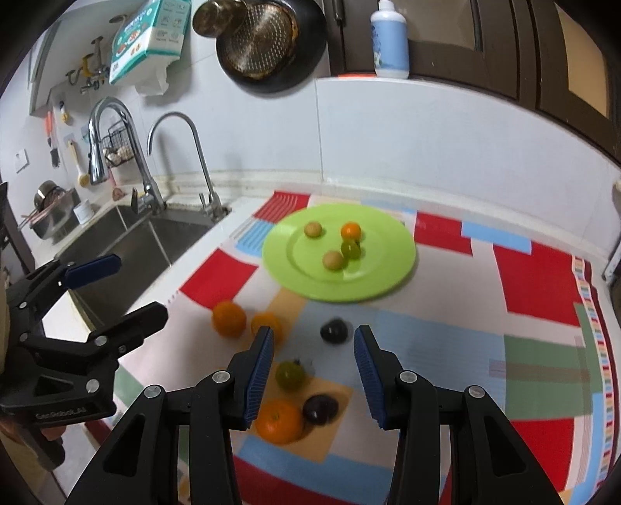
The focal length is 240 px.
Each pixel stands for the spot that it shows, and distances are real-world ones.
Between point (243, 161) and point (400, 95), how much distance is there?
356 mm

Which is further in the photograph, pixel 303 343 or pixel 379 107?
pixel 379 107

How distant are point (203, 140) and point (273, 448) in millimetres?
609

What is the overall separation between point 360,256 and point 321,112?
10.20 inches

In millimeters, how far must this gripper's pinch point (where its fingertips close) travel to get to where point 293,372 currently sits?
88

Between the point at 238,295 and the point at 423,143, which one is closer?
the point at 238,295

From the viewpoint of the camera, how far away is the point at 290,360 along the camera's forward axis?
22.8 cm

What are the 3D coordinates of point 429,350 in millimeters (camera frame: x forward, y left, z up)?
(219, -120, -87)

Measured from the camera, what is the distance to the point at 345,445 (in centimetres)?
16.0

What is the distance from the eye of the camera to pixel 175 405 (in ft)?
0.202

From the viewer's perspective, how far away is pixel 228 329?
232 mm

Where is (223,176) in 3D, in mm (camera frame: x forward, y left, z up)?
(527, 222, 221)

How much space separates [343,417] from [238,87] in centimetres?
55.0

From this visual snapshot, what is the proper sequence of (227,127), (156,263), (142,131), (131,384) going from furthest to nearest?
1. (142,131)
2. (227,127)
3. (156,263)
4. (131,384)

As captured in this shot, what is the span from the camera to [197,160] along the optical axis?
0.530 m

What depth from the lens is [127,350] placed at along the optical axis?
0.091m

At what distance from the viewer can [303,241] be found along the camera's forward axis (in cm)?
36.2

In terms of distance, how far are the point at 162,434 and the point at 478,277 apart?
368mm

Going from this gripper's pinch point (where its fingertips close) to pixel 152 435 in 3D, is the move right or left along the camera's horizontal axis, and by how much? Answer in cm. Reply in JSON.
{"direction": "left", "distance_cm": 4.7}

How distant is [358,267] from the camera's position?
1.027ft

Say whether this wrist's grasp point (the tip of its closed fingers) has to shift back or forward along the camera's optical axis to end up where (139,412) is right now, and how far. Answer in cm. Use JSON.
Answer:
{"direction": "back", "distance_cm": 7.9}

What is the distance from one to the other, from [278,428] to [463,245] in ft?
1.194

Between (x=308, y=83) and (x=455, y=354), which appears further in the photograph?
(x=308, y=83)

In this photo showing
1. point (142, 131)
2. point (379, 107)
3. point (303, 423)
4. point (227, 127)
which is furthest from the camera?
point (142, 131)

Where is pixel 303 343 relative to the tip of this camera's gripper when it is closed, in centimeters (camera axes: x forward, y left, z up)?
(11.2, 1.2, -4.3)

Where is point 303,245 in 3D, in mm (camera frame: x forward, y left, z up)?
(355, 16, 32)

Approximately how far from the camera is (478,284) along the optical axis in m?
0.274
